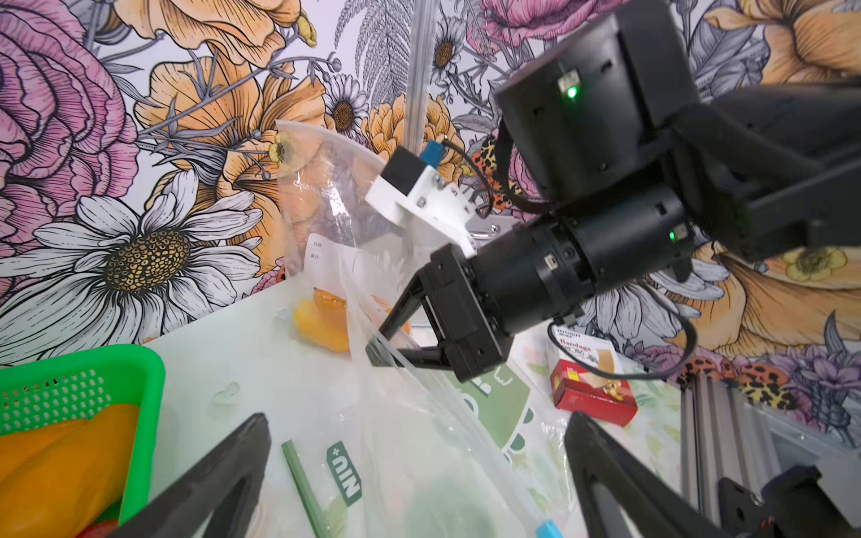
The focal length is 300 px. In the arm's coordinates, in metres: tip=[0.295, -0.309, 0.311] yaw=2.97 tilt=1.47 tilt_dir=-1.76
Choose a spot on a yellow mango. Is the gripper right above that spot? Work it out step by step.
Yellow mango: at (322, 326)
Spot straight below the gripper: below the picture
Gap right in the picture ≈ -0.123 m
Gap up in the picture ≈ 0.305 m
Picture right, in the arm's axes = (cos(yaw), sin(yaw)) = (cos(2.97), sin(2.97)) = (-0.985, 0.171)
Picture up, in the arm's axes = (-sin(yaw), cos(yaw)) = (-0.171, -0.985)
Move = gap right × picture right + gap up × picture up = -0.123 × (-0.985, 0.171) + 0.305 × (-0.171, -0.985) = (0.069, -0.321) m
Goal = tip + move = (0.295, -0.309) + (0.069, -0.321) = (0.364, -0.630) m
Length of the move = √(0.069² + (-0.321)²) = 0.328 m
Lined up (within 0.02 m)? 0.328 ≥ 0.02, so no
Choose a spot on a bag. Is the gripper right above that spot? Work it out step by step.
Bag: at (419, 465)
Spot straight below the gripper: below the picture
Gap right in the picture ≈ 0.042 m
Gap up in the picture ≈ 0.137 m
Picture right, in the arm's axes = (cos(yaw), sin(yaw)) = (cos(2.97), sin(2.97)) = (-0.985, 0.171)
Picture up, in the arm's axes = (-sin(yaw), cos(yaw)) = (-0.171, -0.985)
Move = gap right × picture right + gap up × picture up = 0.042 × (-0.985, 0.171) + 0.137 × (-0.171, -0.985) = (-0.065, -0.128) m
Goal = tip + move = (0.295, -0.309) + (-0.065, -0.128) = (0.230, -0.437) m
Length of the move = √((-0.065)² + (-0.128)²) = 0.144 m
Lined up (within 0.02 m)? 0.144 ≥ 0.02, so no
